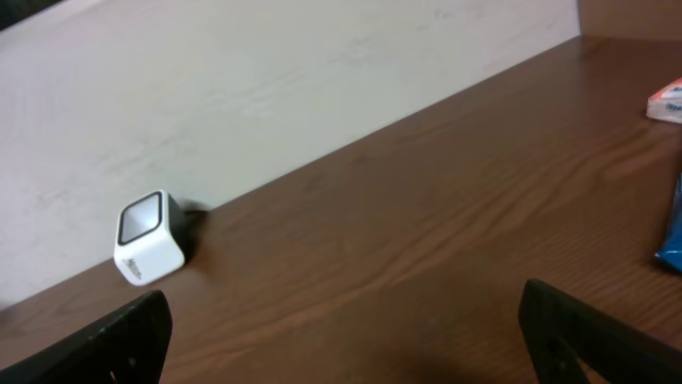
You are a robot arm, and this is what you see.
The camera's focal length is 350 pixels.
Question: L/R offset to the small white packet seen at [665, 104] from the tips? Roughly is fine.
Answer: Right: 32cm

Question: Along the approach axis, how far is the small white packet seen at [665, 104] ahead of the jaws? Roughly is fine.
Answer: 28cm

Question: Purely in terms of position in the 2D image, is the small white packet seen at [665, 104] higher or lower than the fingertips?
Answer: Higher

